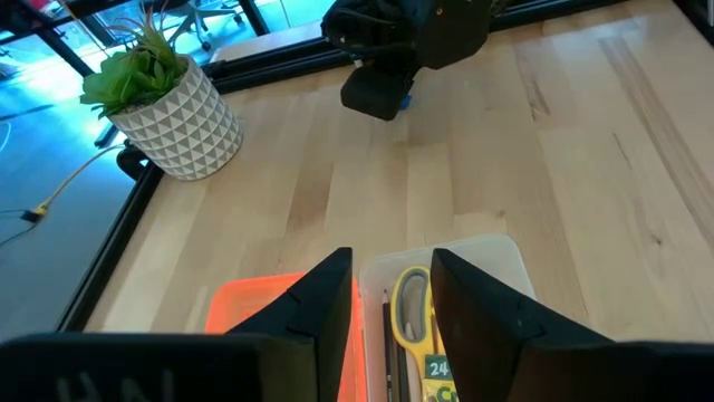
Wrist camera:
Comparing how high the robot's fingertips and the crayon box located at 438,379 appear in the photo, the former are higher.
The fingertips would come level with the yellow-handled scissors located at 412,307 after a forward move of 16 cm.
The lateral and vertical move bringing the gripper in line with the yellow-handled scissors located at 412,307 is 3 cm right and 13 cm down.
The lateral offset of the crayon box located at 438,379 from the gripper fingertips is 4 cm right.
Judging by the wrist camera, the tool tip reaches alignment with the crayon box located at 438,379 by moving down.
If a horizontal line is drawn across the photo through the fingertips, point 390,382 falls below it.
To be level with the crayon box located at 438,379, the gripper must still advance 9 cm.
